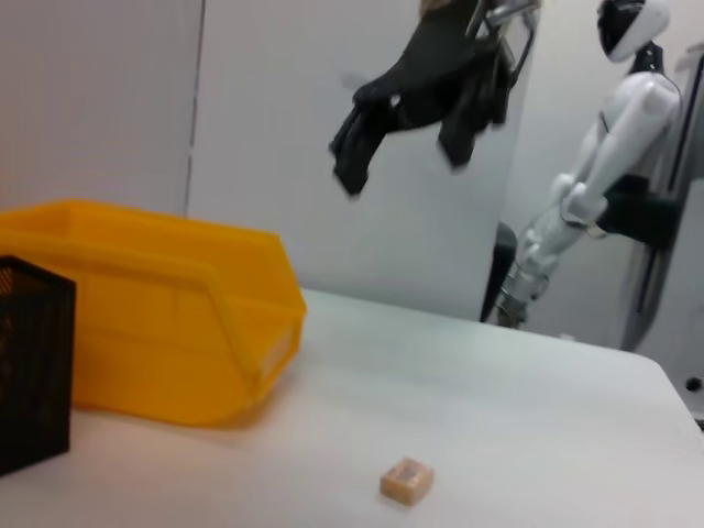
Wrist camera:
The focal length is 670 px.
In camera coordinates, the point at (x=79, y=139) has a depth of 63.7 centimetres.
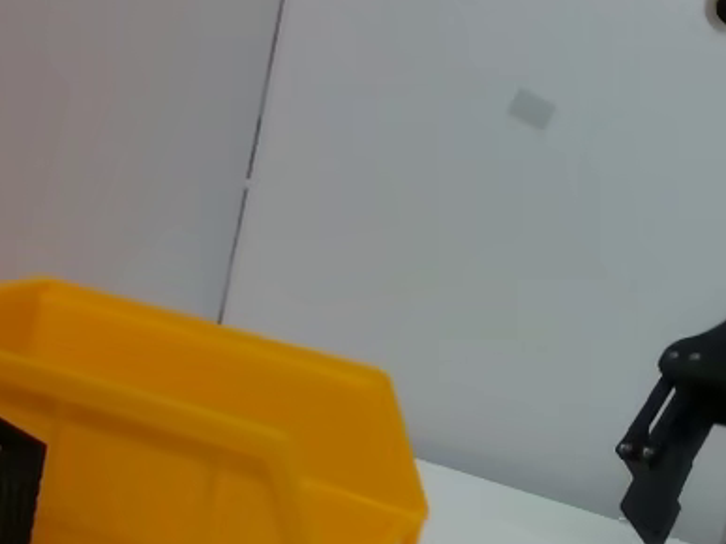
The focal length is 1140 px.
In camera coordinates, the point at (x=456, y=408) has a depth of 84.5 centimetres.
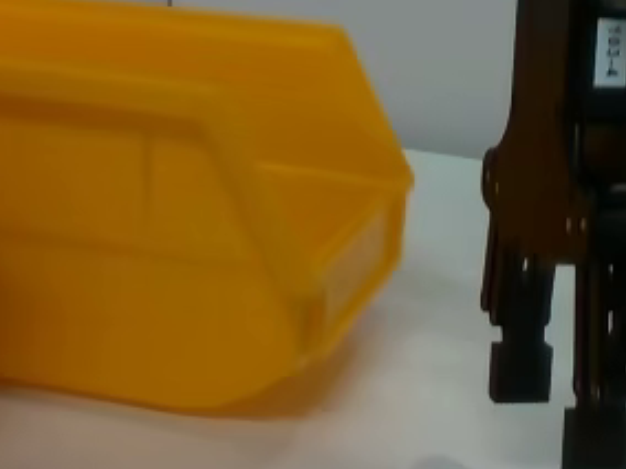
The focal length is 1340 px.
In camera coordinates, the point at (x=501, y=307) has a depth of 39.0 centimetres.
